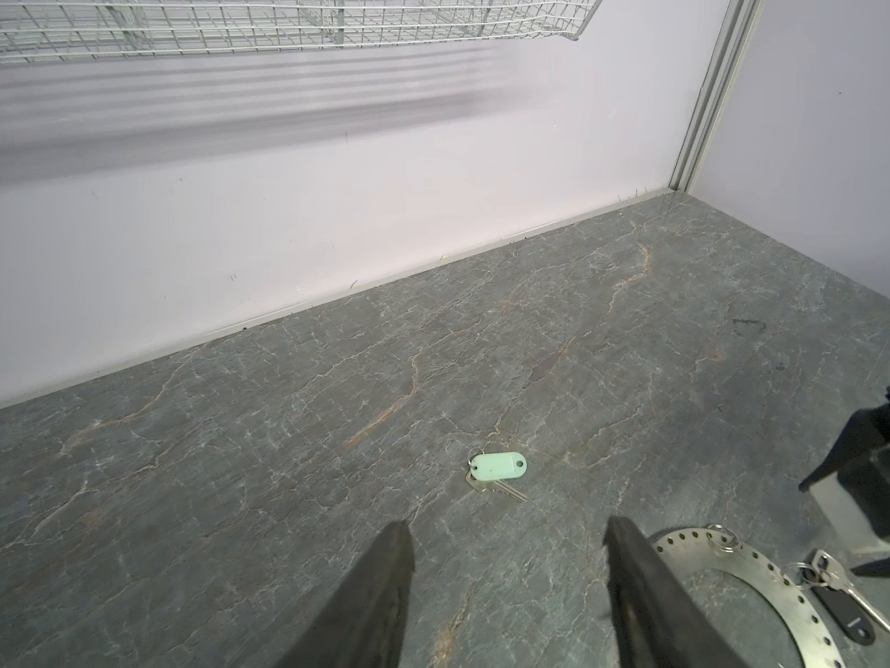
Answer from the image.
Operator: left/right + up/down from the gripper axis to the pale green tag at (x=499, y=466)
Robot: left 0.1 cm, down 15.8 cm
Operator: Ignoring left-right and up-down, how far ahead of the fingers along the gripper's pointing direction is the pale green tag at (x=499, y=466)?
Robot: 17.8 cm
